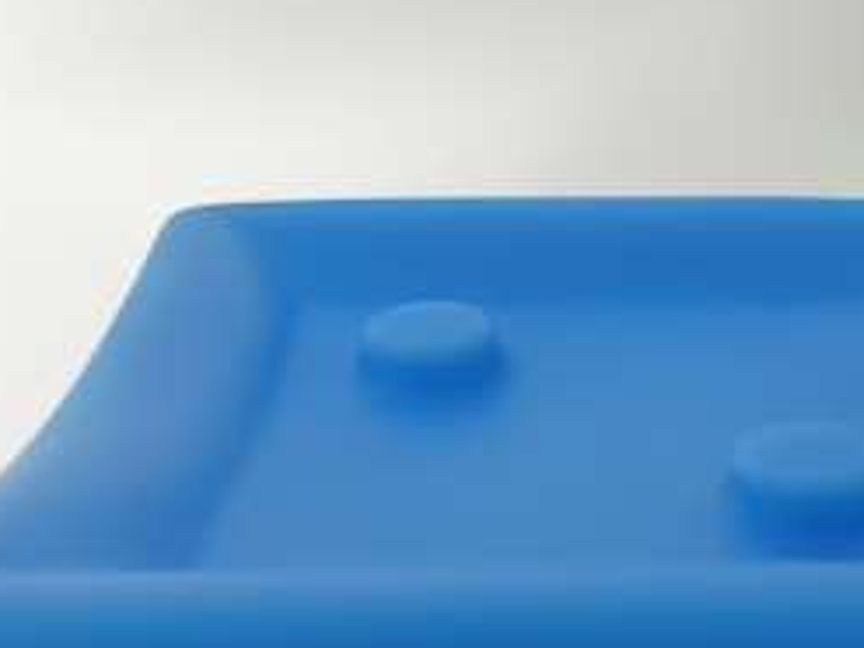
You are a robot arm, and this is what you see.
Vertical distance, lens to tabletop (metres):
0.220
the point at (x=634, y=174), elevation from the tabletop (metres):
0.000
